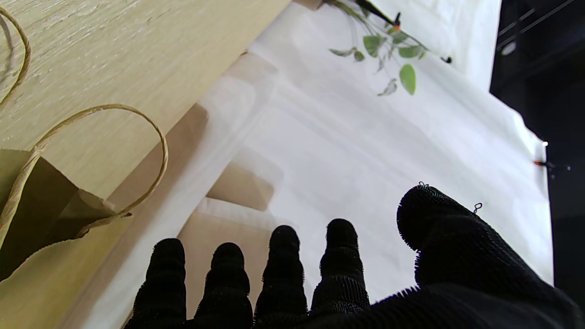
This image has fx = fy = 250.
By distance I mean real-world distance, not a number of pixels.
- What is the direct line distance between the spot at <544, 151> and the spot at <490, 191>? Reply in plain English.
- In the real scene, the spot at <544, 151> and the spot at <490, 191> are separated by 445mm, point to point.
- Checking: how far is the spot at <538, 234> from my camera right now? Reply in plain English.
- Seen from the camera, the spot at <538, 234> lies at a depth of 829mm.
- is the spot at <529, 249> closer than 460mm to the camera
- No
- what depth is the spot at <269, 124> at
Reply in plain English.
- The camera is separated from the spot at <269, 124> by 652mm.
